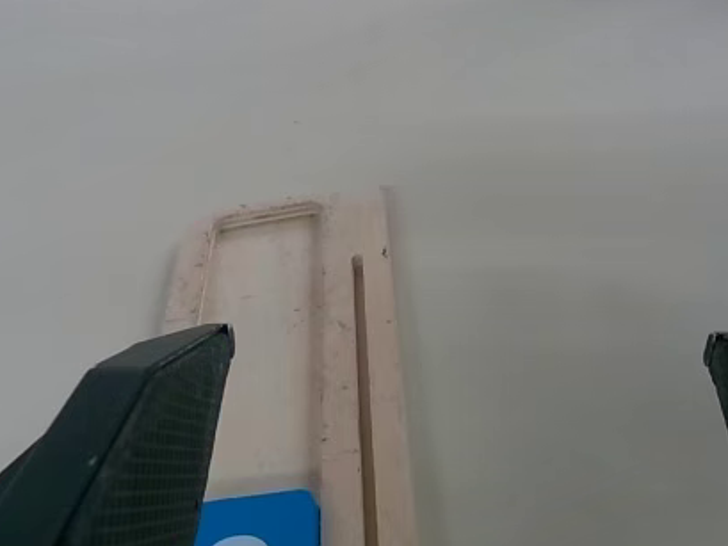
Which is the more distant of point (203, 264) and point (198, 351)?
point (203, 264)
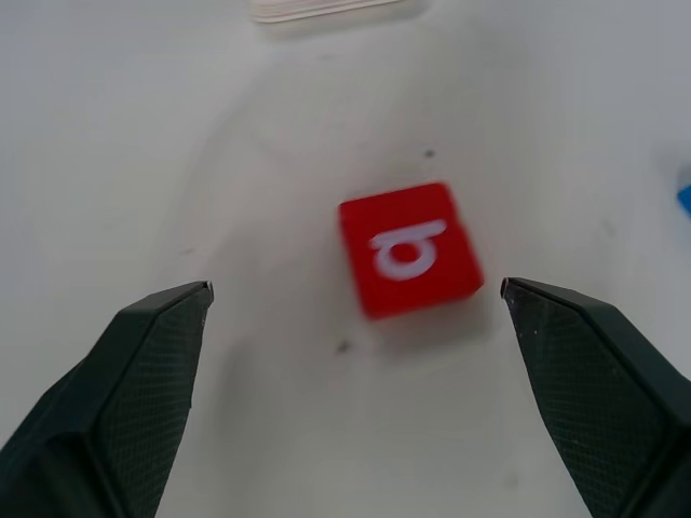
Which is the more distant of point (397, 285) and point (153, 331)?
point (397, 285)
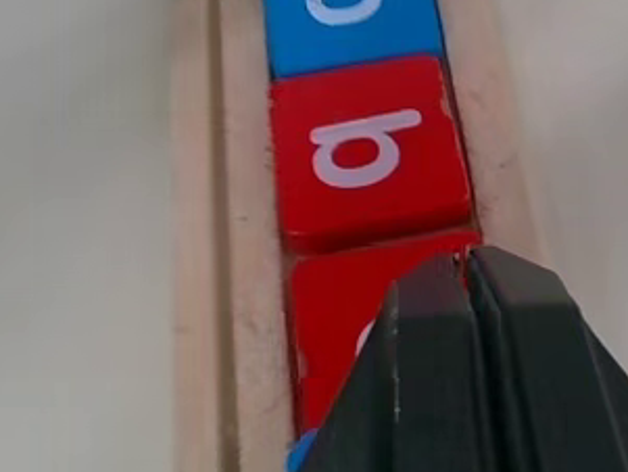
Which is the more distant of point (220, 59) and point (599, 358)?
point (220, 59)
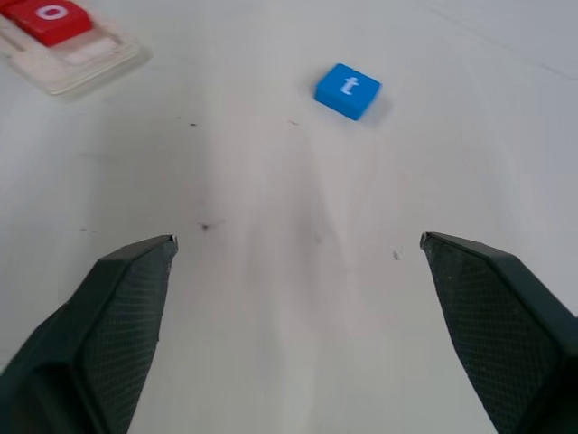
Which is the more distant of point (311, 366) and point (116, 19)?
point (116, 19)
